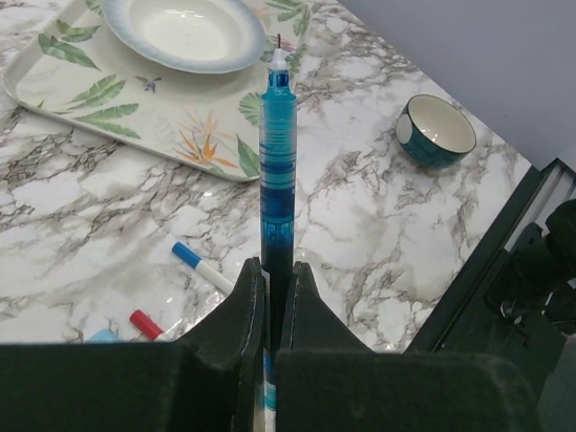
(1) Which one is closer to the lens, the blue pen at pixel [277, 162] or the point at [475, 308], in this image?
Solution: The closer one is the blue pen at pixel [277, 162].
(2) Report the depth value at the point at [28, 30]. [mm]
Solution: Estimated at 507 millimetres.
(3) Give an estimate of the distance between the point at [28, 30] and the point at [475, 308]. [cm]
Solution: Just about 64.5 centimetres.
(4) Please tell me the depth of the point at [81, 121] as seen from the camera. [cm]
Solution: Depth: 45.4 centimetres.
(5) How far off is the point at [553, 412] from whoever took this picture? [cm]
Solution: Its depth is about 44.7 centimetres.
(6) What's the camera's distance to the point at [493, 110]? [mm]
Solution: Approximately 767 millimetres.
